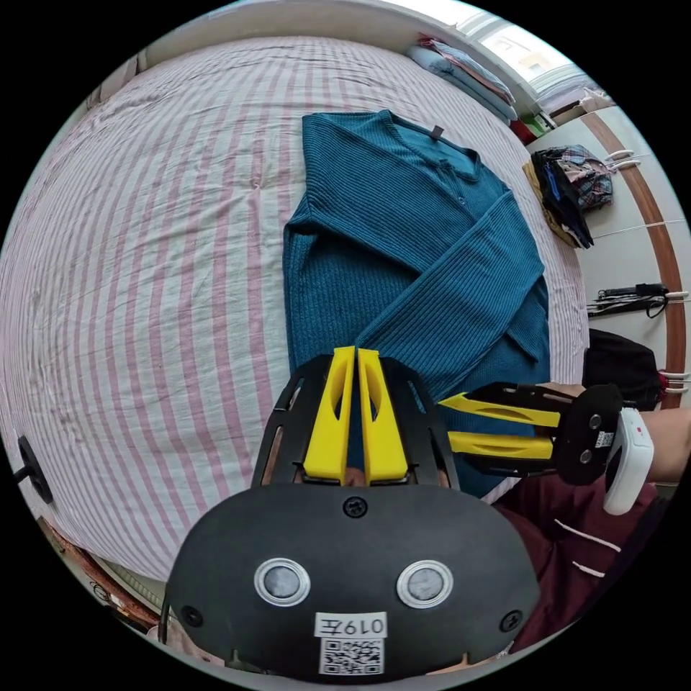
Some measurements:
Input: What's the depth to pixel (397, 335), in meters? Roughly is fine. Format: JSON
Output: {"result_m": 0.23}
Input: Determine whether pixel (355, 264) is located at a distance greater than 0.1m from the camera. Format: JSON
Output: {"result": true}
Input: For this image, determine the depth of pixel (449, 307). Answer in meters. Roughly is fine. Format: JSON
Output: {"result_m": 0.24}
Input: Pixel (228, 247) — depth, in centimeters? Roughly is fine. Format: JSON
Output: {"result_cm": 18}
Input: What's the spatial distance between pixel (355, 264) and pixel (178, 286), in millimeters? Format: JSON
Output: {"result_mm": 199}
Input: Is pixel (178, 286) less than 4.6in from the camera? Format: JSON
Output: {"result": false}
